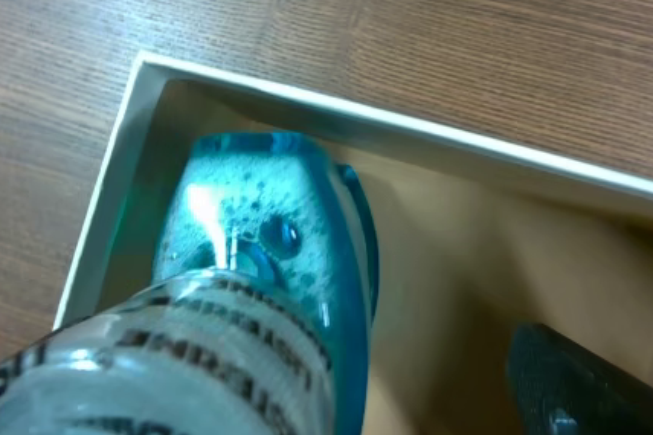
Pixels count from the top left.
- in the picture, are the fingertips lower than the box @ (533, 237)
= Yes.
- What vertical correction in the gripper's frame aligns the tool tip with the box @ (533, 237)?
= Down by 0.040 metres.
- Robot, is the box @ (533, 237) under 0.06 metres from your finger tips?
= No.
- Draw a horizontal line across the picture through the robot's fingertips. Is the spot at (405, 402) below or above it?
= Below.
